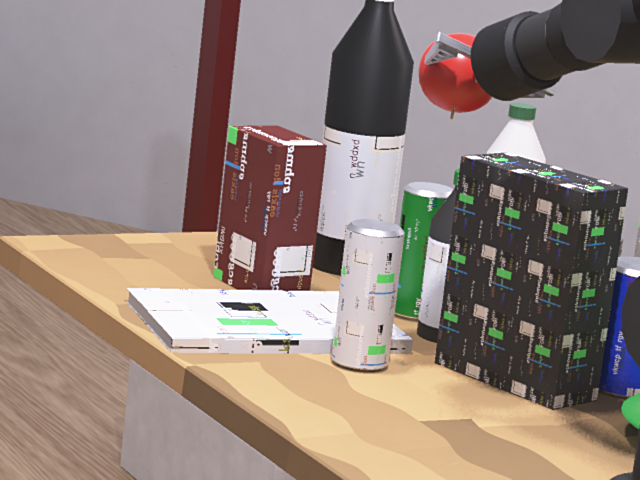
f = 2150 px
Q1. Need depth of the box at <269, 209> from the camera.
A1. About 2.15 metres.

Q2. Need depth of the book at <244, 320> from the camera.
A2. About 2.04 metres.

Q3. Need depth of the can at <367, 295> from the camera.
A3. About 1.95 metres.

Q4. Need depth of the surface at <282, 212> from the camera.
A4. About 2.16 metres.

Q5. Need depth of the surface at <372, 235> from the camera.
A5. About 1.94 metres.

Q6. Need depth of the surface at <345, 347> from the camera.
A6. About 1.97 metres.

